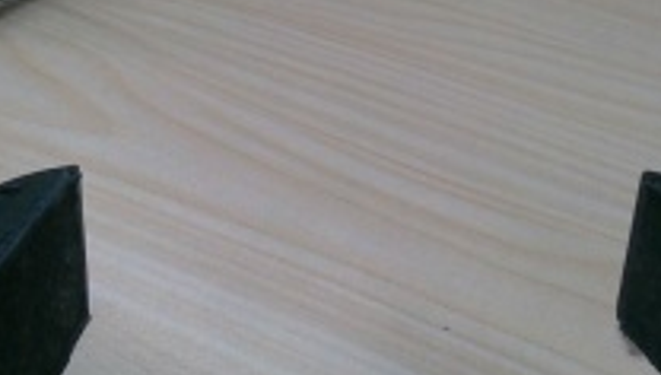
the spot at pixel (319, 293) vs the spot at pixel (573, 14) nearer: The spot at pixel (319, 293)
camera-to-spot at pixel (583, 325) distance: 16.4 cm
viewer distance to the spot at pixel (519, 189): 19.6 cm
